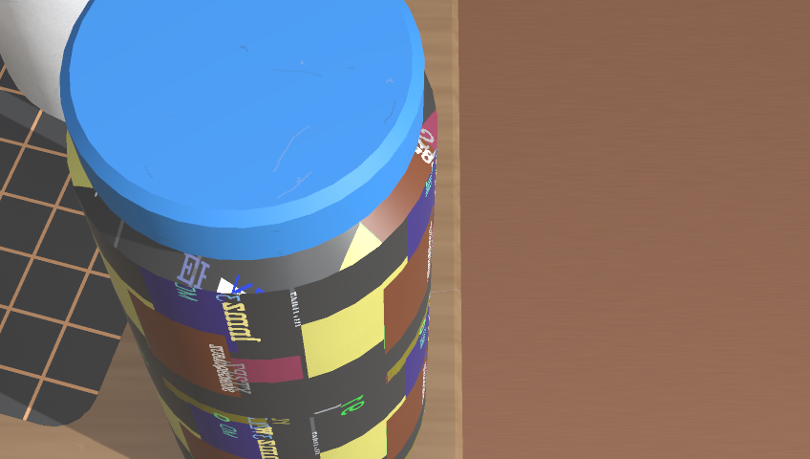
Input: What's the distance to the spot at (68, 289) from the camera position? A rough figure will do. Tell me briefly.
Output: Roughly 15 inches from the viewpoint.
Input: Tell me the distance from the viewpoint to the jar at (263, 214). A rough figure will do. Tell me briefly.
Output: Approximately 9 inches.
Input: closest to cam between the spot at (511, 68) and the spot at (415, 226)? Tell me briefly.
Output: The spot at (415, 226), I think.
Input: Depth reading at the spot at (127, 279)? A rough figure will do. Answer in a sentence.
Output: I'd estimate 10 inches.
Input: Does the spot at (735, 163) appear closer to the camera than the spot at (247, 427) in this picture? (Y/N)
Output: N.
